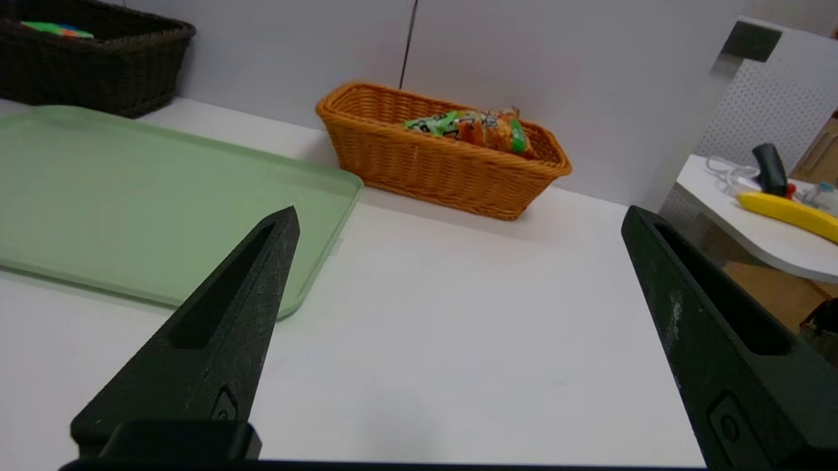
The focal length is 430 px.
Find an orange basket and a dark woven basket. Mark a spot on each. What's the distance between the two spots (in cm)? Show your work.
Orange basket: at (435, 169), depth ~ 47.5 cm
Dark woven basket: at (109, 74), depth ~ 46.9 cm
Offset across the image ~ 37.9 cm
Depth offset = 47.5 - 46.9 = 0.6 cm
Distance = sqrt(offset across the image**2 + depth offset**2) = sqrt(37.9**2 + 0.6**2) = 37.9 cm
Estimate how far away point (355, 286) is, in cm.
34.3
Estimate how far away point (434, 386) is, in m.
0.27
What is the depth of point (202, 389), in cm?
6.6
